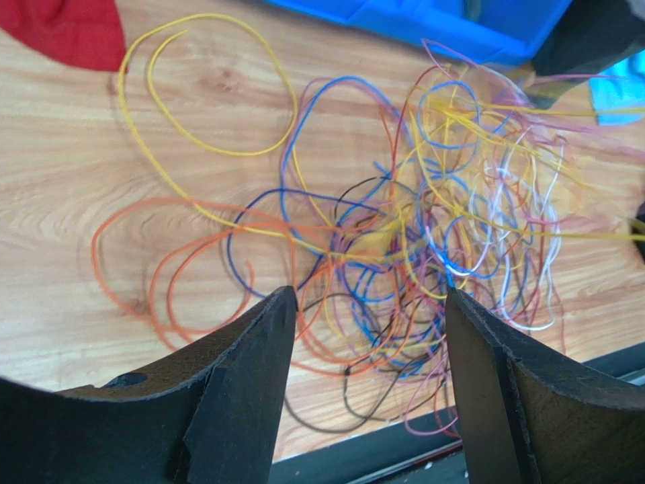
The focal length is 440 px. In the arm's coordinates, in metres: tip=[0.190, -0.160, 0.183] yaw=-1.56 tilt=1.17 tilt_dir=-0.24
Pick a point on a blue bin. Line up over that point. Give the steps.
Blue bin: at (502, 39)
Going straight down, the gripper lands at: (236, 322)
Gap right in the picture: about 0.209 m
Gap up in the picture: about 0.270 m
Picture right, in the arm's axes = (cos(yaw), sin(yaw)) = (cos(-1.56), sin(-1.56)) = (0.011, -1.000)
Picture up, in the arm's axes = (-sin(yaw), cos(yaw)) = (1.000, 0.011)
Move = gap right * picture right + gap up * picture up = 0.209 * (0.011, -1.000) + 0.270 * (1.000, 0.011) = (0.272, -0.206) m
New position = tip + move = (0.190, -0.160) + (0.272, -0.206) = (0.462, -0.366) m
Length of the move = sqrt(0.272^2 + (-0.206)^2) = 0.341 m
Lined up already (within 0.02 m)? 0.341 >= 0.02, so no
